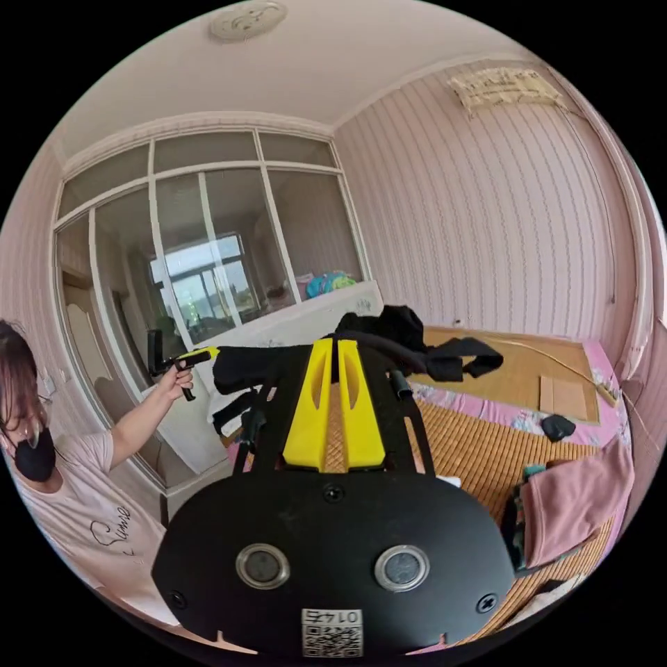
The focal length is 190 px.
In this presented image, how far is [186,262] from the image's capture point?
1161 mm

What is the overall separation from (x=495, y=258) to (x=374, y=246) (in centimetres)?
127.3

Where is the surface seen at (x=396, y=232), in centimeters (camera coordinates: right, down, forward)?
(63.3, -109.9, 176.7)

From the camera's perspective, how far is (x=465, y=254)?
1.363m

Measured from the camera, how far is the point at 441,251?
1.523 meters

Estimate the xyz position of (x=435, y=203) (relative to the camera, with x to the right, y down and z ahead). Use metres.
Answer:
(0.889, -1.204, 1.337)

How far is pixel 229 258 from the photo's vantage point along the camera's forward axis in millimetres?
1368

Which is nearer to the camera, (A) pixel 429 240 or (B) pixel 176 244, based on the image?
(B) pixel 176 244

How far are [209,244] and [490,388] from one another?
7.025ft

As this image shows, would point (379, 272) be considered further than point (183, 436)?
Yes

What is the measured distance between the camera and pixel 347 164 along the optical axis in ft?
5.720

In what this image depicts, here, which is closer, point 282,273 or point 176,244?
point 176,244

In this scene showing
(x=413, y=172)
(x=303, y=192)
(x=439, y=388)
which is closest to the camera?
(x=439, y=388)

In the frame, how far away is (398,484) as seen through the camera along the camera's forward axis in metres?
0.045

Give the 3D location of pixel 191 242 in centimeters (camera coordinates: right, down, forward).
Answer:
(-110.4, -75.4, 115.8)

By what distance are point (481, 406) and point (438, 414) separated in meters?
0.226

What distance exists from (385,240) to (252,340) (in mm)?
1665

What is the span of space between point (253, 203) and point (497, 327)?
7.947 feet

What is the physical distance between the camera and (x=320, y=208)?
6.145 ft

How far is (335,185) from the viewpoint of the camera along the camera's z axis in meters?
1.902

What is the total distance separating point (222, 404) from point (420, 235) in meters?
2.103

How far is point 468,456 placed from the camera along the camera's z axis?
1.870ft

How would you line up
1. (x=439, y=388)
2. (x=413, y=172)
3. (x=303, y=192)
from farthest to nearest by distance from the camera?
(x=303, y=192)
(x=413, y=172)
(x=439, y=388)
